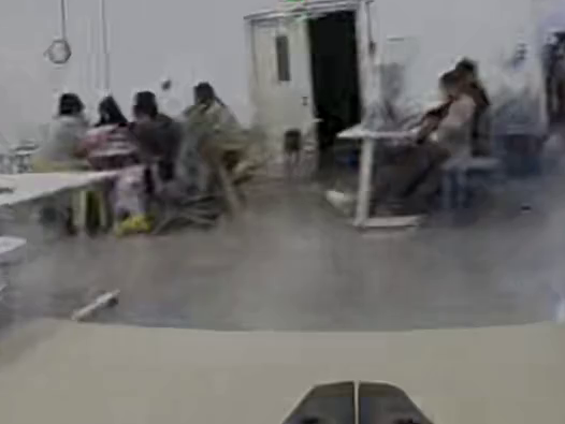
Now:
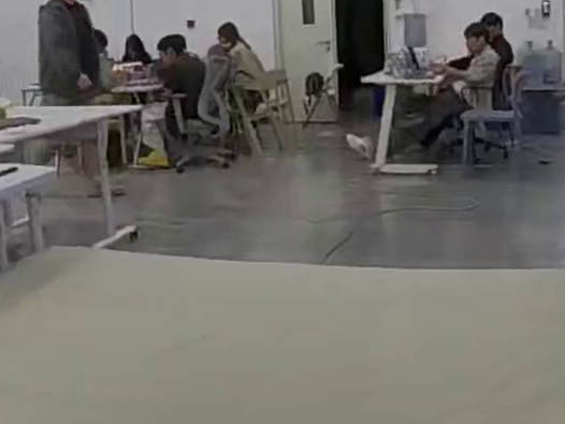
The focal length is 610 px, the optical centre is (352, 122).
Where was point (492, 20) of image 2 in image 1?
[467, 67]
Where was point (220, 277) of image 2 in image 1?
[198, 348]
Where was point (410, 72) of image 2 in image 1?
[388, 125]
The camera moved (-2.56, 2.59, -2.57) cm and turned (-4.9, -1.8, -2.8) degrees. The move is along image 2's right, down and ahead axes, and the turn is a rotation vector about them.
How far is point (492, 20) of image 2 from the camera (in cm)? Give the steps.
In image 1: (467, 67)
Lens distortion: small
Corrected for the turn = (467, 67) rotated by (4.9, 1.8, 2.8) degrees = (492, 20)
Disparity in x = 492 − 492 = 0 px, too small to triangulate
Depth ≈ 540.3 cm
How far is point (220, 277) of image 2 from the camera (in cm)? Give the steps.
In image 1: (198, 348)
Lens distortion: too large to triangulate
Depth ≈ 149.8 cm
